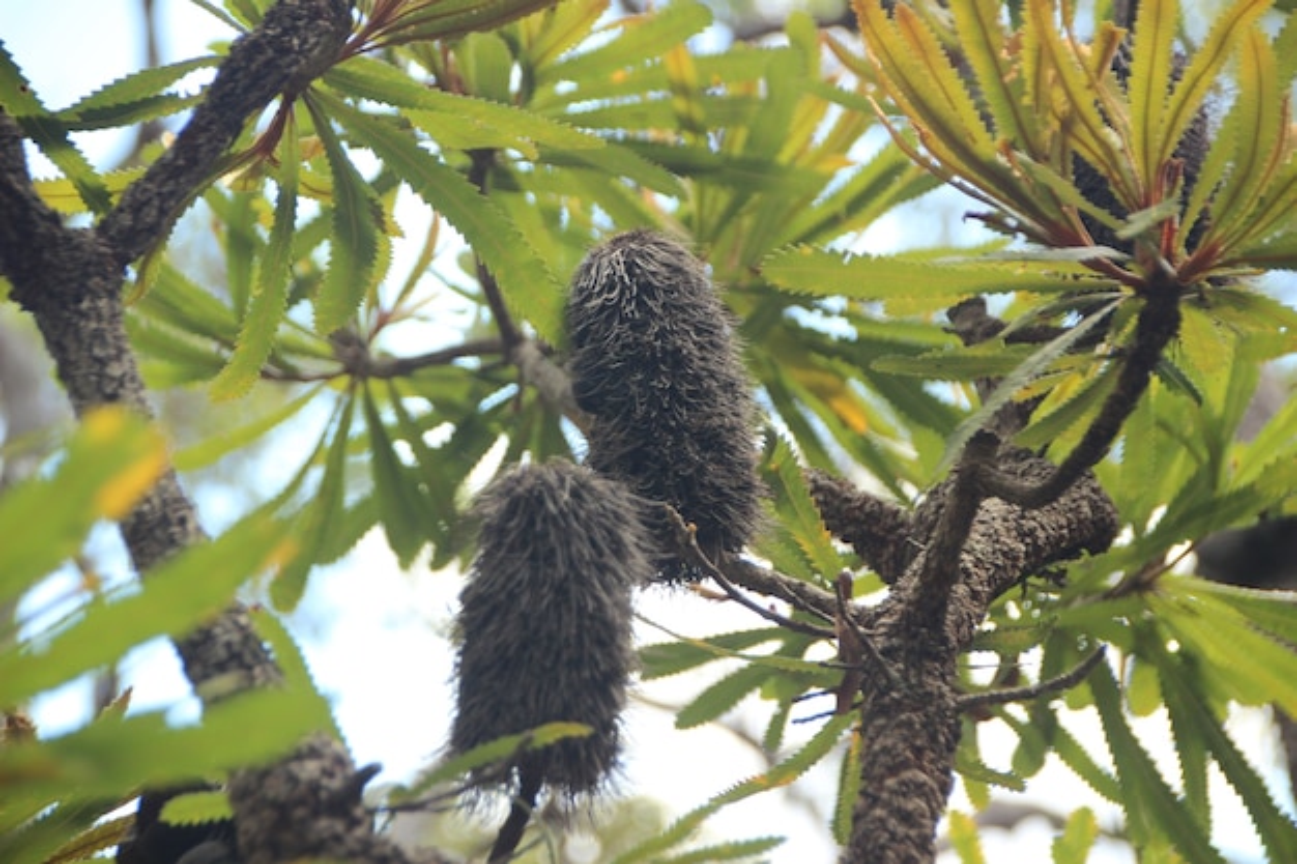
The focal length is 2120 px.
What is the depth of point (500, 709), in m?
0.702
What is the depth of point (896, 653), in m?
0.810
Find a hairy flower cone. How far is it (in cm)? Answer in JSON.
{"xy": [664, 388], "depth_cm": 84.2}
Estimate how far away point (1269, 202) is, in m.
0.790
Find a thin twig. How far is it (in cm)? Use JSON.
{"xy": [730, 589], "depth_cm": 79.8}
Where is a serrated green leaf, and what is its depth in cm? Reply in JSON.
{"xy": [908, 276], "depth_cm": 84.1}
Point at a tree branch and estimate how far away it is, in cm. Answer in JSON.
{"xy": [865, 525], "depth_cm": 97.1}
